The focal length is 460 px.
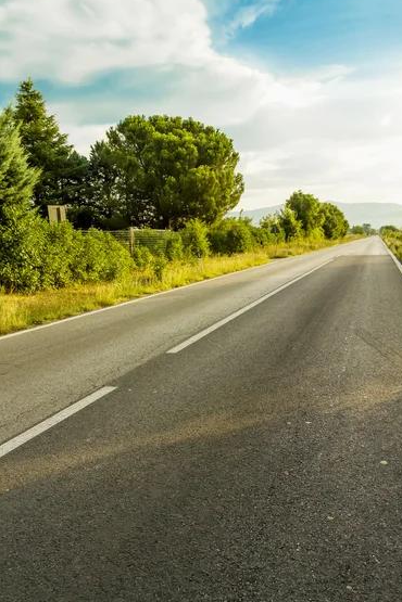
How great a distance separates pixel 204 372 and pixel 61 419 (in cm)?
188

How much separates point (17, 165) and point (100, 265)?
4641 millimetres

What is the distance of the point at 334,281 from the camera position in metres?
16.1

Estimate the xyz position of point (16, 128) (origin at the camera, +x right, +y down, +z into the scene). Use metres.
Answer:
(-6.51, -6.11, 16.14)

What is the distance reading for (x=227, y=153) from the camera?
131 feet

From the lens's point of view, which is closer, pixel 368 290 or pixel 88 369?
pixel 88 369

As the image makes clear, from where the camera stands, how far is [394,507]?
8.55ft

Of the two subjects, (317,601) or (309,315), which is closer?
(317,601)

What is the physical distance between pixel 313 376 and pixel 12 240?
10.6m

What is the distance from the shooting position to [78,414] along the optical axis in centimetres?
414

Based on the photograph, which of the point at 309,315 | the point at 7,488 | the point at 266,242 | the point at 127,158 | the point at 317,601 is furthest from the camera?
the point at 266,242

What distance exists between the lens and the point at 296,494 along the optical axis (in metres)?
2.77

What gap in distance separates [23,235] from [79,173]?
26392 mm

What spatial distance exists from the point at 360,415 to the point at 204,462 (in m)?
1.56

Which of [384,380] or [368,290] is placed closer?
[384,380]

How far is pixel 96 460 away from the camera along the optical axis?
10.7ft

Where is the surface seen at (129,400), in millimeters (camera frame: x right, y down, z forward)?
(-692, 971, 4489)

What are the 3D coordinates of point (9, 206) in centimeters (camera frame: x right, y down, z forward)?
(-620, -306, 1482)

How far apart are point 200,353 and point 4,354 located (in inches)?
113

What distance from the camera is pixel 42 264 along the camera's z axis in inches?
527

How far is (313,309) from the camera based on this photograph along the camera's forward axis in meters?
9.94

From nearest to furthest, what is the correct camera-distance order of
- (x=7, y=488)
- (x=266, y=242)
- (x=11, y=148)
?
1. (x=7, y=488)
2. (x=11, y=148)
3. (x=266, y=242)

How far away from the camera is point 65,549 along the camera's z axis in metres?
2.30
